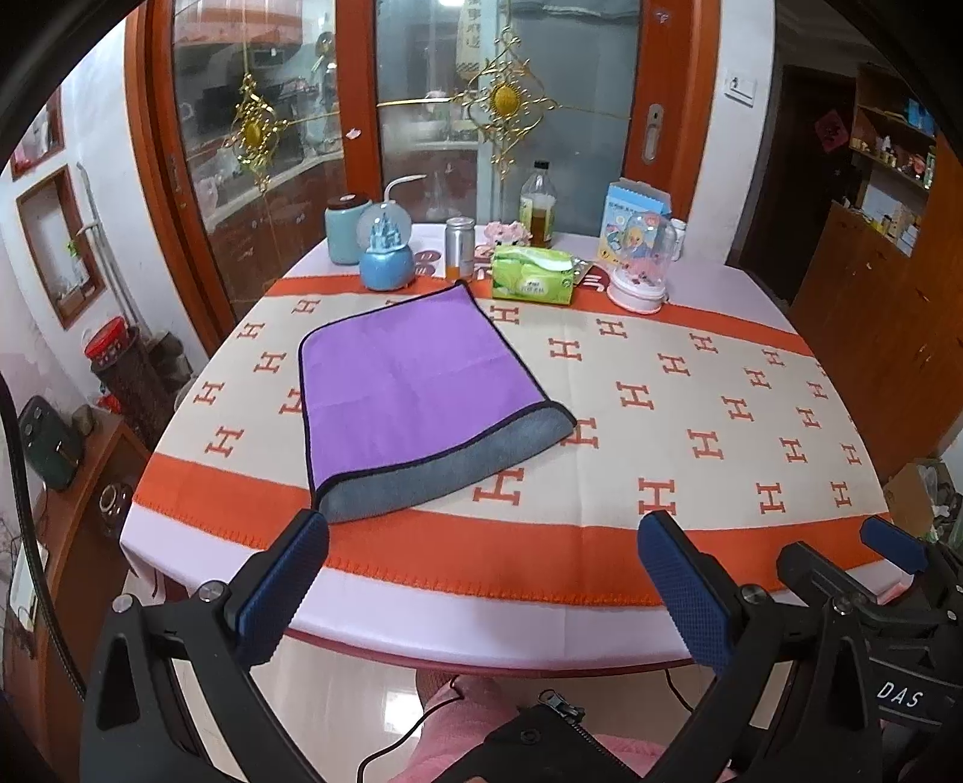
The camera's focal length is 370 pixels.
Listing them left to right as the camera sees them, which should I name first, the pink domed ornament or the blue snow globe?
the blue snow globe

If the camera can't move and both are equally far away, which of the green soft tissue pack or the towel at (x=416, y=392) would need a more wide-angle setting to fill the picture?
the towel

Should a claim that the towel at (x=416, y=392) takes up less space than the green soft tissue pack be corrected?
yes

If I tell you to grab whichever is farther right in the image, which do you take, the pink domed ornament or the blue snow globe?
the pink domed ornament

